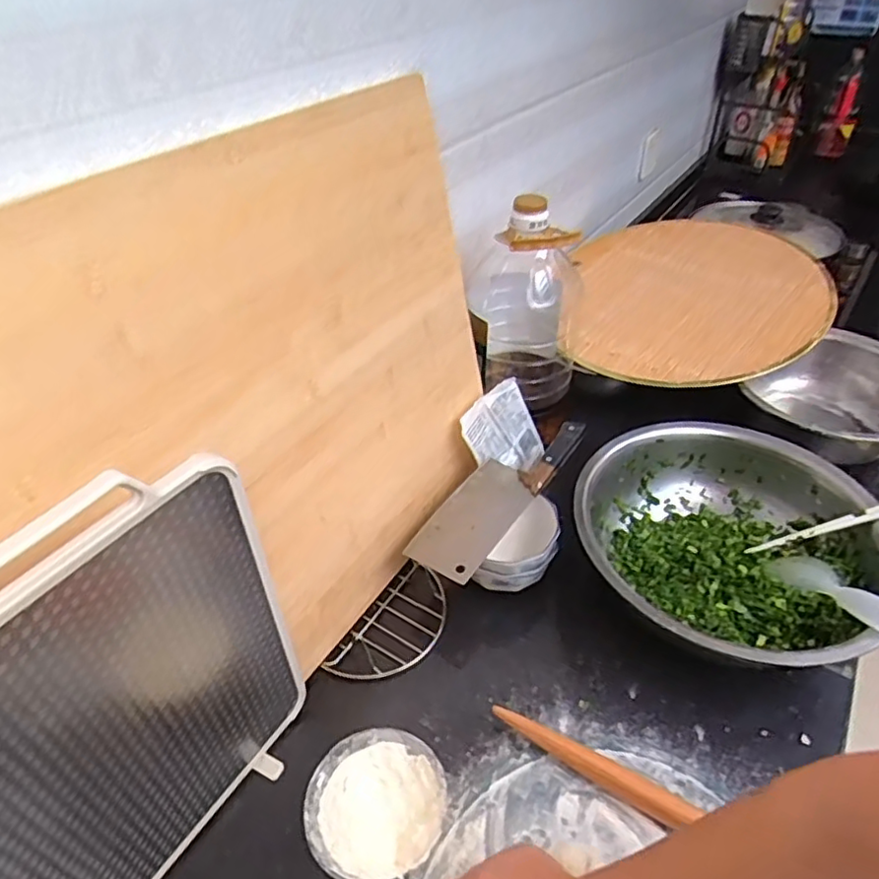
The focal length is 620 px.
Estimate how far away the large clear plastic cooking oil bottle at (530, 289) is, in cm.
84.9
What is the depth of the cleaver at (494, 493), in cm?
74.9
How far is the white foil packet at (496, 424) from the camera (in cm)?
84.2
